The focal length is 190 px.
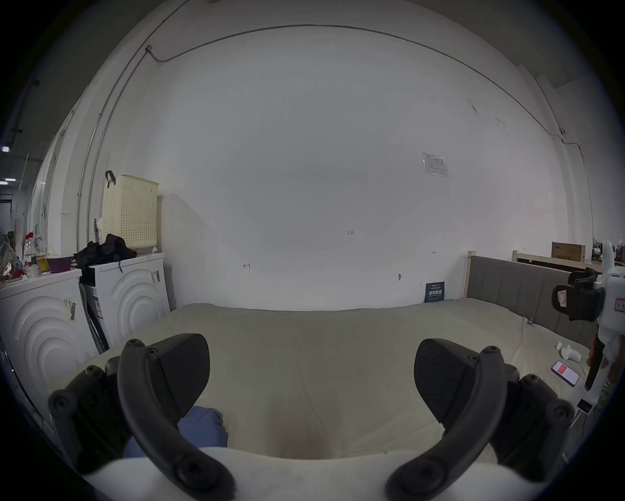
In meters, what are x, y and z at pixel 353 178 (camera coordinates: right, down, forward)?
(0.252, -0.445, 1.088)

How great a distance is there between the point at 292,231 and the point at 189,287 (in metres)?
0.85

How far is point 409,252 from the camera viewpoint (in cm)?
112.8

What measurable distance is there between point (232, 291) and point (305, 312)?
0.50m

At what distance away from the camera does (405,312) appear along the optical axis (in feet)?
3.26

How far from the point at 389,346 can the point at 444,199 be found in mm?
1091

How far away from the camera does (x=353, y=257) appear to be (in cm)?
112.6

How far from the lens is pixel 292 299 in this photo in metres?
1.14

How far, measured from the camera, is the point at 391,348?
2.082ft

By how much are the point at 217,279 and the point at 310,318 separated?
0.67m

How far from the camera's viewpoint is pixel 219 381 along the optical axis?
440mm

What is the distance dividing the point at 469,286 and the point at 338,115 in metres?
1.53

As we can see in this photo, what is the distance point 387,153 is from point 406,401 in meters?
1.31

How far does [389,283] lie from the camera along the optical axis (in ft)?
3.74

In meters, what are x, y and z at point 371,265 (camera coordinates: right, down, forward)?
(0.373, 0.094, 1.130)

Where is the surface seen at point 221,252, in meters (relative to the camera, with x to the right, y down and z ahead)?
(-0.587, 0.013, 1.118)

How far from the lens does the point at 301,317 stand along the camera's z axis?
1.00 meters

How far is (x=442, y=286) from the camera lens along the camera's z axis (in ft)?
3.75
